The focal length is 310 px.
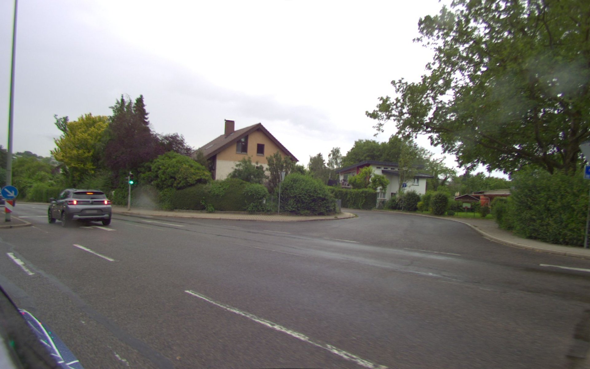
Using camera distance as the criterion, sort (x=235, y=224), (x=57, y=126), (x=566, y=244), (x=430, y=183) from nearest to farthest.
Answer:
(x=566, y=244) < (x=235, y=224) < (x=57, y=126) < (x=430, y=183)

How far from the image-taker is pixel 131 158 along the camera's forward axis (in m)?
26.6

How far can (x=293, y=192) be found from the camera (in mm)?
21354

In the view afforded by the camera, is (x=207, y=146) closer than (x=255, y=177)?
No

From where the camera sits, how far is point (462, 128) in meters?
16.6

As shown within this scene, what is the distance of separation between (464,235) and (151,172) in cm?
2224

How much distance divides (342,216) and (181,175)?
1350 cm

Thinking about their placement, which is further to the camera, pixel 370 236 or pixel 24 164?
pixel 24 164

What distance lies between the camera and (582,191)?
9.98 m

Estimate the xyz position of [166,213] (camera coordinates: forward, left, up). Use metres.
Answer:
(22.58, 9.12, -2.18)

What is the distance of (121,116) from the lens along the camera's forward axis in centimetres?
2922

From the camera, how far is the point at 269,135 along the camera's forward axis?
3573 centimetres

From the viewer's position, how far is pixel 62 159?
36.5m

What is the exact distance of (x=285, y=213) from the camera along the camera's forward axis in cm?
2168

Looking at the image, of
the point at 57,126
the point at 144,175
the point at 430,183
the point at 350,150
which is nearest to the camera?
the point at 144,175

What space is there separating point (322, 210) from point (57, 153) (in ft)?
118

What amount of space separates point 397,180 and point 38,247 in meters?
42.5

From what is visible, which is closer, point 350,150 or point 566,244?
point 566,244

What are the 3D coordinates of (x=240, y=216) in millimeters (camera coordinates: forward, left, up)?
(20540, 3367, -2114)

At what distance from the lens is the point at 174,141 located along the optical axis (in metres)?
30.2

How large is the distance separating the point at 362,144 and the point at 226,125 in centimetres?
3818

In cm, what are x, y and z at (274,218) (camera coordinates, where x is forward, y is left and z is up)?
(2009, 106, -221)

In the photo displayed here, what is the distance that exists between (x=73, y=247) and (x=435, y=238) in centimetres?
1193
